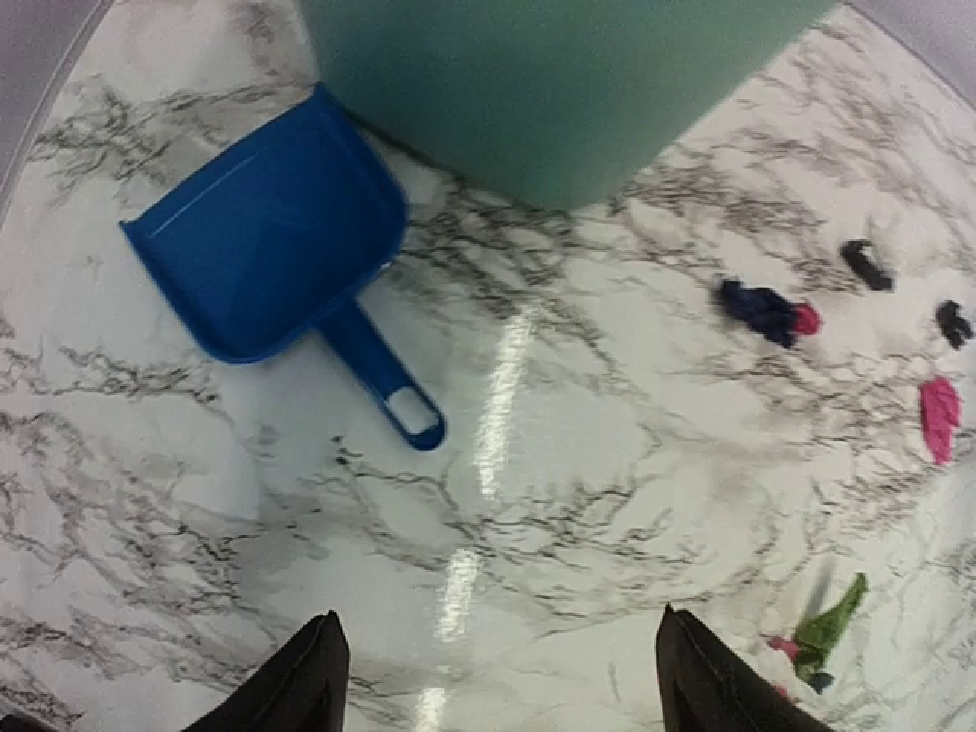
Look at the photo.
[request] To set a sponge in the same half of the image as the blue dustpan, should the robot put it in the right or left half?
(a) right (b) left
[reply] b
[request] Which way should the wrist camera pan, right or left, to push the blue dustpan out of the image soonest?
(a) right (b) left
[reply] a
